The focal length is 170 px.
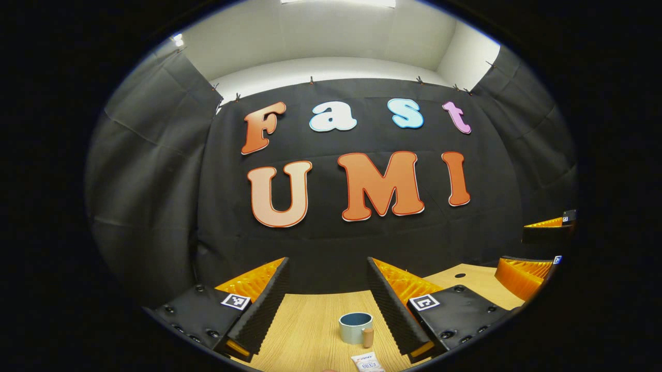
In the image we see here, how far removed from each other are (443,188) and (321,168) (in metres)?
0.636

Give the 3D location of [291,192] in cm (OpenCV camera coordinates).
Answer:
(-17.3, 1.4, 71.5)

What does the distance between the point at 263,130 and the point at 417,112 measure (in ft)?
2.978

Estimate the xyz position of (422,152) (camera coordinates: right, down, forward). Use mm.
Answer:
(471, -217, 741)

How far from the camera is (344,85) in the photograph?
87.6 cm

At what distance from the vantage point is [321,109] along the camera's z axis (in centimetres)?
84.5

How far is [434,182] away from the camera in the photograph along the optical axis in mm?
722

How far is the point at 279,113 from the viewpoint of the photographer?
85.4cm

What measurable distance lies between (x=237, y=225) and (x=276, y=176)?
1.085 ft

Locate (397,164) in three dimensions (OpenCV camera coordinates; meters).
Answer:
(0.316, -0.137, 0.724)

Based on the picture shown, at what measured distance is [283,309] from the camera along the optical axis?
445 millimetres

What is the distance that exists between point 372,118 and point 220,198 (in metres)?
0.931

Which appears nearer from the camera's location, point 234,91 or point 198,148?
point 198,148

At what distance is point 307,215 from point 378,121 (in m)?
0.654

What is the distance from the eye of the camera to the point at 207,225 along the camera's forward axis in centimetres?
67.6

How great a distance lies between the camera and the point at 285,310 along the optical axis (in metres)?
0.441

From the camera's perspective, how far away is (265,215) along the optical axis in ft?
2.286

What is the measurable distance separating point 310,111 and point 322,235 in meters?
0.759

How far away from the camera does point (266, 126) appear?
0.839 meters

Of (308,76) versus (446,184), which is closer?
(446,184)

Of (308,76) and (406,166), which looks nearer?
(406,166)
